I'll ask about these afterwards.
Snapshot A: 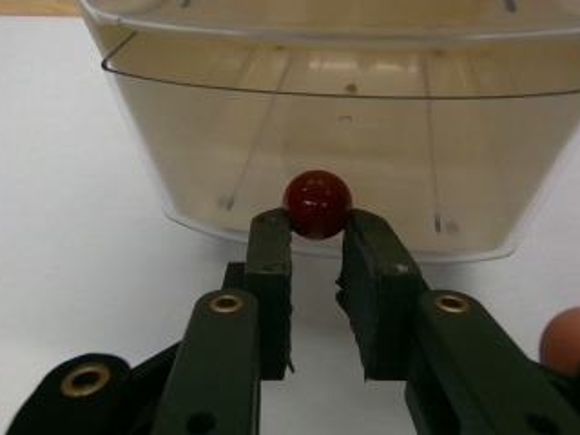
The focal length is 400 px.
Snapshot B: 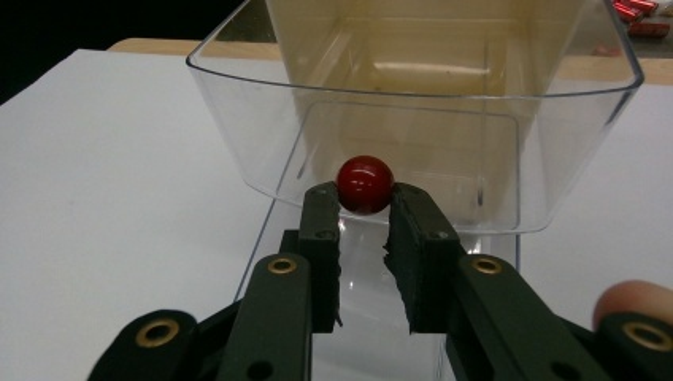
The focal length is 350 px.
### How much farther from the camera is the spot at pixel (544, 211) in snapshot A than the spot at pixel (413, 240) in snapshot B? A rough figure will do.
102 millimeters

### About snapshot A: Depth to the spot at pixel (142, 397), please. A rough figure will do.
63 millimeters

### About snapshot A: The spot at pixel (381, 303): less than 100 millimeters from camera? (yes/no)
yes

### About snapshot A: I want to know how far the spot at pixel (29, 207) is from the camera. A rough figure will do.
207 millimeters

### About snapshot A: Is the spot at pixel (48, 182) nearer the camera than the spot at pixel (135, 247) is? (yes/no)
no

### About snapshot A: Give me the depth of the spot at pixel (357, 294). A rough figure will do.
89 millimeters

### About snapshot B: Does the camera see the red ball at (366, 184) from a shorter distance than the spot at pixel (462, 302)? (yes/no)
no

